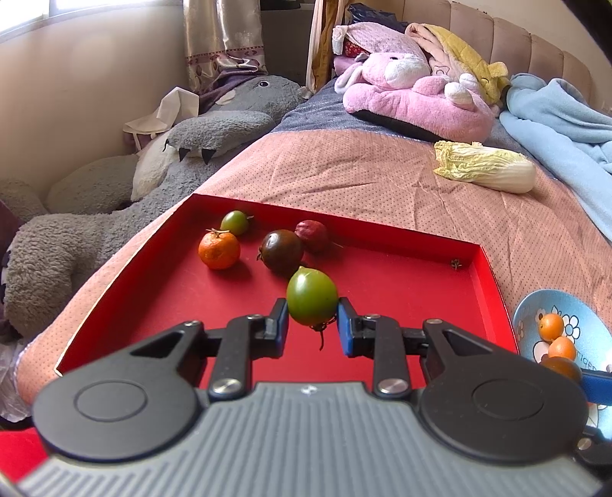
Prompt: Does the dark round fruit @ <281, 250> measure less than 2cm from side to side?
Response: no

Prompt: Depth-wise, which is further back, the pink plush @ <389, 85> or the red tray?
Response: the pink plush

